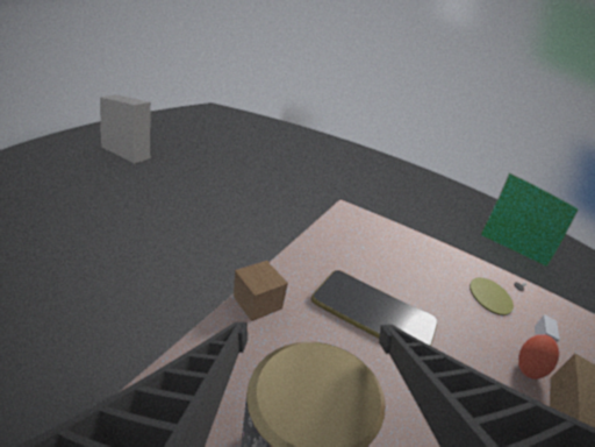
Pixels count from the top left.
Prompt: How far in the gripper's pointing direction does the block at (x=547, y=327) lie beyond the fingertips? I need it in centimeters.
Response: Roughly 16 centimeters.

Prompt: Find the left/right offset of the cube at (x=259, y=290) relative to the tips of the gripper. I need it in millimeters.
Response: Left 45 millimeters.

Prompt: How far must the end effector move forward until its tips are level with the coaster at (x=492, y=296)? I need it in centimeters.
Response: Roughly 25 centimeters.

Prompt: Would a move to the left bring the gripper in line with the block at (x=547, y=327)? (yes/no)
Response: No.

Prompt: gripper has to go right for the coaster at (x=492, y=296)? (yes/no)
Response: Yes.

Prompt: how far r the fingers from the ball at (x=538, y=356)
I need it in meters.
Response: Roughly 0.30 meters.

